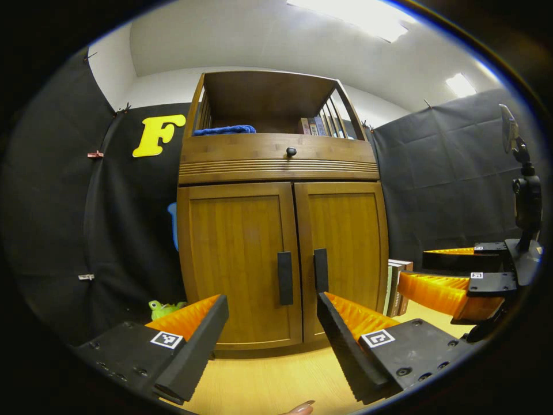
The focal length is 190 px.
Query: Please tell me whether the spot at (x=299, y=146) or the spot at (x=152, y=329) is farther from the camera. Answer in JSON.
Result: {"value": "spot at (x=299, y=146)"}
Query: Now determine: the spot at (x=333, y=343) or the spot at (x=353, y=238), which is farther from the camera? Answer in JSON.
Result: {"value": "spot at (x=353, y=238)"}
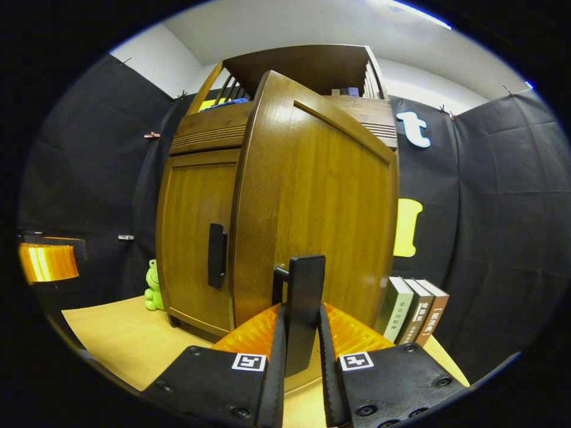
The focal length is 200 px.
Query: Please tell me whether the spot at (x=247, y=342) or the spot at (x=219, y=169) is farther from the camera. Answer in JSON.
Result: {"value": "spot at (x=219, y=169)"}
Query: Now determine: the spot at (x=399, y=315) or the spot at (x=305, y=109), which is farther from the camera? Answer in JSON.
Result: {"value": "spot at (x=399, y=315)"}
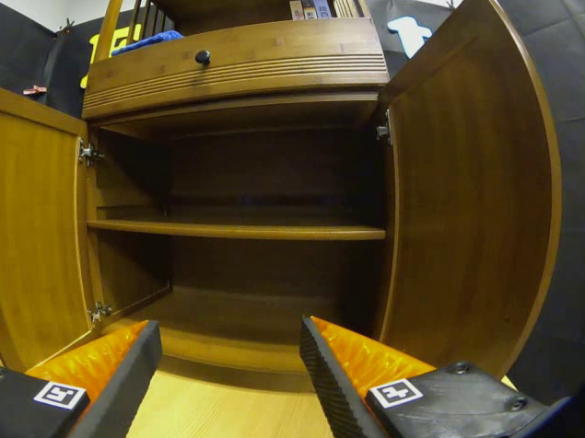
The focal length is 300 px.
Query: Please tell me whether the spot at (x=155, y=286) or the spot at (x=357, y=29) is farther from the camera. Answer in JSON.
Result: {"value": "spot at (x=155, y=286)"}
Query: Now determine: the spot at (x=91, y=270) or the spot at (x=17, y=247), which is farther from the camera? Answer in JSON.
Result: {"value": "spot at (x=91, y=270)"}
